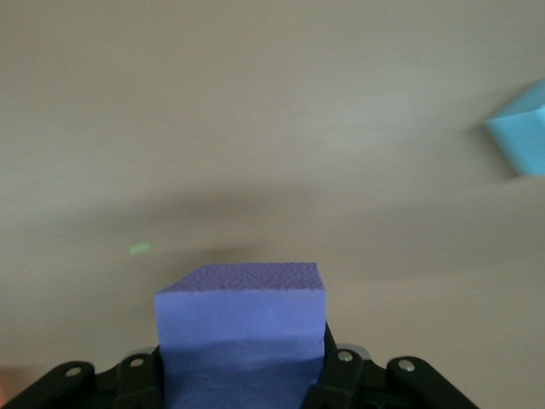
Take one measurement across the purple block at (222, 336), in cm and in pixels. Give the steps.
Real span: about 5.7 cm
Opposite edges: (158, 336), (323, 336)
Apparent span = 323 - 158 = 165 px
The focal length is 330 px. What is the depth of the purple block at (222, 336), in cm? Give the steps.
Depth = focal length * real span / apparent span = 330 * 5.7 / 165 = 11.4 cm
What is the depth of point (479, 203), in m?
0.29
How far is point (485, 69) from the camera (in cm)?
27.2
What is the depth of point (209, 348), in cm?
11.2
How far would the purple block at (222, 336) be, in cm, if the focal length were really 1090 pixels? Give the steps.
Depth = focal length * real span / apparent span = 1090 * 5.7 / 165 = 37.7 cm
